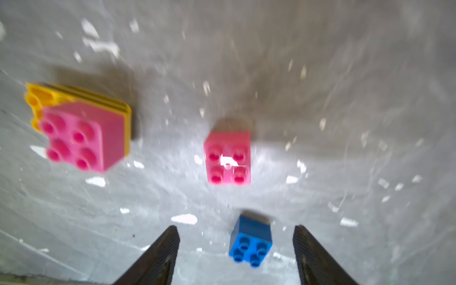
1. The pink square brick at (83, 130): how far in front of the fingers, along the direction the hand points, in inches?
Around 0.6 inches forward.
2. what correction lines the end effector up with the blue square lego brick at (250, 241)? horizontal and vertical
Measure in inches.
Move the gripper 0.6 inches to the right and 1.8 inches down.
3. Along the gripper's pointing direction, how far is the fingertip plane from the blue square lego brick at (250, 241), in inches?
About 1.1 inches, forward only.
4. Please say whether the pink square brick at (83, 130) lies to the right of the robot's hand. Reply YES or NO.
NO.
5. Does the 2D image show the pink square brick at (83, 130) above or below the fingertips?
The pink square brick at (83, 130) appears above the fingertips in the 2D image.
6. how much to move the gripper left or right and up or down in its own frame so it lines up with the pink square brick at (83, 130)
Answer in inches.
The sideways and vertical offset from the gripper's axis to the pink square brick at (83, 130) is 3.2 inches to the left and 2.2 inches up.
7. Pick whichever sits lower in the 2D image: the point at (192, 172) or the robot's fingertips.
In the 2D image, the robot's fingertips appear lower than the point at (192, 172).
